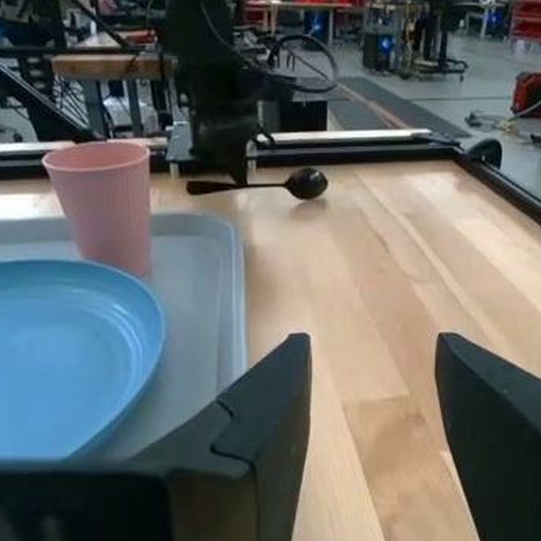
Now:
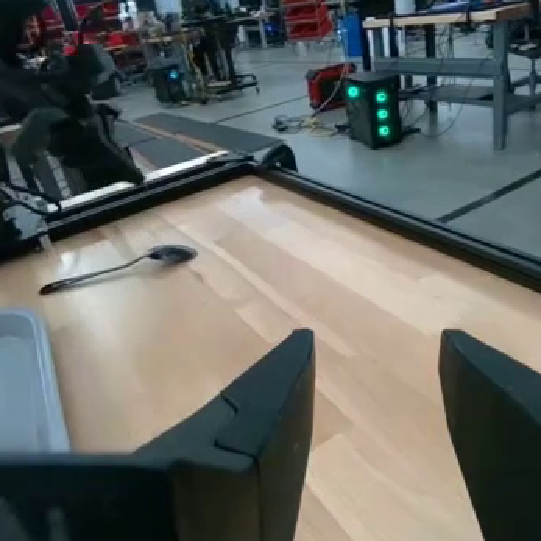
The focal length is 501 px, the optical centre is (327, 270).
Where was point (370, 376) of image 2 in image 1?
hidden
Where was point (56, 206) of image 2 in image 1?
[267, 137]
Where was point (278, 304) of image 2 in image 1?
[456, 296]
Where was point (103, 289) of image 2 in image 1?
[294, 224]
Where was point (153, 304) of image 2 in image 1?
[336, 253]
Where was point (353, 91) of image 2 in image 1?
out of view
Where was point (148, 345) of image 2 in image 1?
[325, 289]
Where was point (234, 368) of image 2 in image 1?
[401, 340]
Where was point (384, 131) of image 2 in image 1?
out of view
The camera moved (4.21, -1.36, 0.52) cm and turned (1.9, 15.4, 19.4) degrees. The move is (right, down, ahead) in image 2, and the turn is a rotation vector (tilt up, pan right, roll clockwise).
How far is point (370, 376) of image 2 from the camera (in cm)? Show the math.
In image 1: hidden, so can't triangulate
Depth ≈ 35.1 cm
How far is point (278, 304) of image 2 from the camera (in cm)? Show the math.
In image 1: (456, 296)
Lens distortion: small
Without the rotation = (456, 296) rotated by (-1.9, -15.4, -19.4) degrees = (325, 291)
Parallax in x = 325 - 278 = 47 px
Pixels from centre = 325 - 327 = -2 px
Depth = (focal length · move right - pixels from centre · move ahead) / parallax = (501 · 4.21 - (-2) · 0.52) / 47 = (2109.21 - (-1.04)) / 47 = 2110.25 / 47 = 44.9 cm
